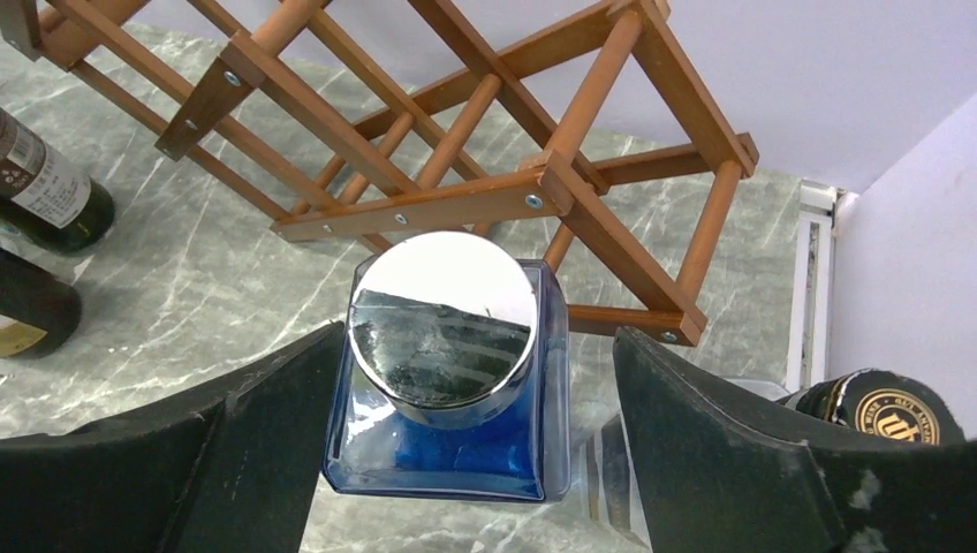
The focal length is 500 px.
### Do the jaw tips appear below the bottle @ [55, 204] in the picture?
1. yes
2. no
1

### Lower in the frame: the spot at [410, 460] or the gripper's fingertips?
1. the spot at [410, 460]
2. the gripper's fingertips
1

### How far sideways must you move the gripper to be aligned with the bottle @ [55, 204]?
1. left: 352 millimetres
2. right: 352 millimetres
1

